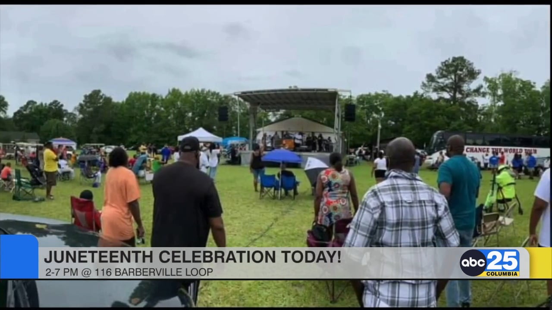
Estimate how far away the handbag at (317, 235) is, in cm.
425.0
